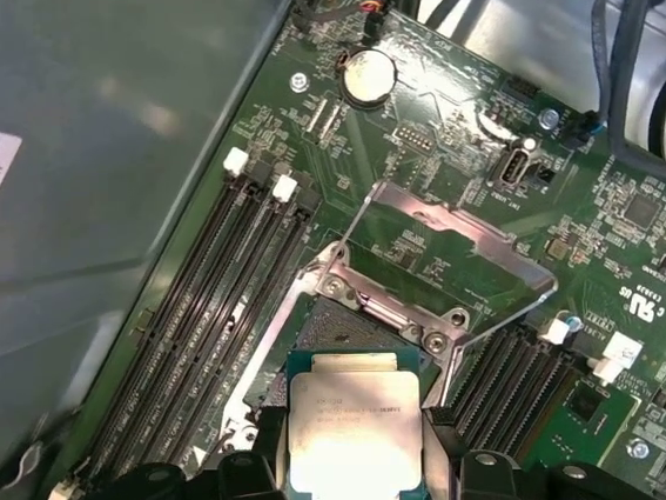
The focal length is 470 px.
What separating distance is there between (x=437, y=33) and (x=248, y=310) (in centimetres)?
13.4

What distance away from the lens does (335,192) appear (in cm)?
18.8

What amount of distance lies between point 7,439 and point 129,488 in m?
0.087

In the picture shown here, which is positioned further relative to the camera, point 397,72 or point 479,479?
point 397,72

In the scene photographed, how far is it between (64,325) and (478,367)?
0.152 m

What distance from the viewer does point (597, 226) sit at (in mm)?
188

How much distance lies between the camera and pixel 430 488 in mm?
143

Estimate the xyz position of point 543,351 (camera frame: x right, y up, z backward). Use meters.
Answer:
(0.084, -0.040, -0.185)

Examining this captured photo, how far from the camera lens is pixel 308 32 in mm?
184

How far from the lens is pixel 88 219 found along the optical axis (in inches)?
4.95

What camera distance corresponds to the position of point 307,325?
18.8 cm

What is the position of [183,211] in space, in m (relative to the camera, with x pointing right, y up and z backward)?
(-0.061, 0.016, -0.190)

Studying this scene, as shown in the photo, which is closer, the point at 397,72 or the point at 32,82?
the point at 32,82

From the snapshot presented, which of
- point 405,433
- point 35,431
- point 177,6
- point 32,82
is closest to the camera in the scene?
point 32,82

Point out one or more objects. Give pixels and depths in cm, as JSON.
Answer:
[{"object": "cpu cover", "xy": [475, 231], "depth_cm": 18.8}]

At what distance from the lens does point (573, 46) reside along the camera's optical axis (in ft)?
0.645

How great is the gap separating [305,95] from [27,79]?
118 millimetres

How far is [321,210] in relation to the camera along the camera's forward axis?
18.8cm
